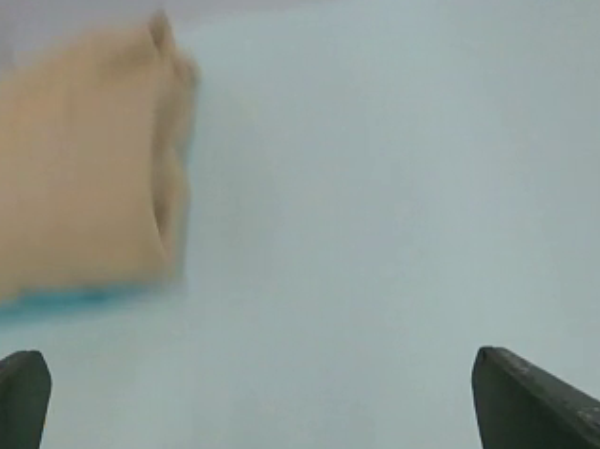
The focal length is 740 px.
The camera sees point <370, 153> at a depth of 49.2 centimetres.
The distance between the camera and point <572, 29> comes out to 52.5 centimetres.
Going straight from point <272, 131> to point <400, 134> covers 9.2 centimetres.
Point <550, 299> sits 39.1 centimetres from the camera.
The distance from the camera to point <400, 134> is 49.7 centimetres.
Of point <291, 423> and point <272, 131>, the one with the larger depth is point <272, 131>.
The range from the camera to point <29, 46> is 57.6 centimetres.
From point <572, 29> to point <550, 299> it is 22.8 centimetres.
